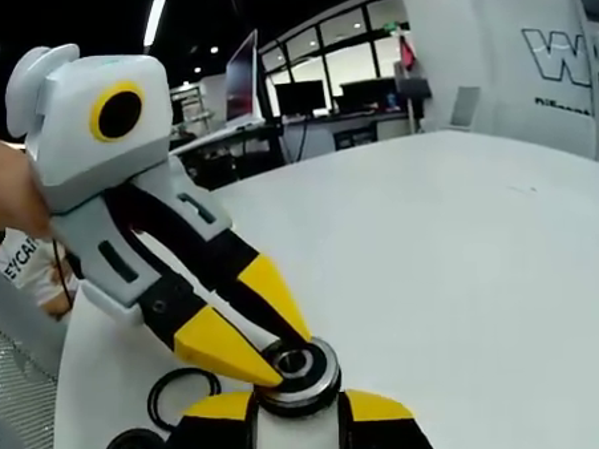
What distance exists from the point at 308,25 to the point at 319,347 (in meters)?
4.534

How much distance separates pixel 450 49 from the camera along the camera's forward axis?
1.658 metres

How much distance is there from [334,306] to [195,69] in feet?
15.701

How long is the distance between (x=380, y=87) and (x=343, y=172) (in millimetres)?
2398

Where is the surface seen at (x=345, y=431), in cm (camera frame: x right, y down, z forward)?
(1.6, 7.0, 7.6)

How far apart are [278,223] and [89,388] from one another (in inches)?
9.89

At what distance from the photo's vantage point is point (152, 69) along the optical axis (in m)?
0.102

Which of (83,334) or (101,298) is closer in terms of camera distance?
(101,298)

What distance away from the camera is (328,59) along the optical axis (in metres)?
3.542

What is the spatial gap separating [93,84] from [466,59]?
234.0 centimetres

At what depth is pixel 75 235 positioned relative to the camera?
97 mm

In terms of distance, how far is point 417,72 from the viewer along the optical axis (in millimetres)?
2022

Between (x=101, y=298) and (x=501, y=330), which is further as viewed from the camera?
(x=501, y=330)

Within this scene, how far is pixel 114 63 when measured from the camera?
89 mm

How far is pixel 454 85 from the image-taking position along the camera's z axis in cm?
174.1

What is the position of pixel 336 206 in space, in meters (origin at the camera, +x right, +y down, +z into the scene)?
(0.044, -0.022, 0.335)

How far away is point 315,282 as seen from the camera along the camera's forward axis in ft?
0.669

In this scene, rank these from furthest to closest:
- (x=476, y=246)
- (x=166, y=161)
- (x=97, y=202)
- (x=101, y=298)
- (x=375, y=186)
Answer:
(x=375, y=186) → (x=476, y=246) → (x=166, y=161) → (x=97, y=202) → (x=101, y=298)

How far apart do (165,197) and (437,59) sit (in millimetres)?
2449

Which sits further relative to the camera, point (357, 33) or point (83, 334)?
point (357, 33)

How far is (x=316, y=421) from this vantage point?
0.340 feet

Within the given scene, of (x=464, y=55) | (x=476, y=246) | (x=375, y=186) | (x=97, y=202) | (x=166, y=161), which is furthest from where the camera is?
(x=464, y=55)

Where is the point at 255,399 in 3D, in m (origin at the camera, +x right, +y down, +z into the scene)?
(-0.019, 0.074, 0.103)
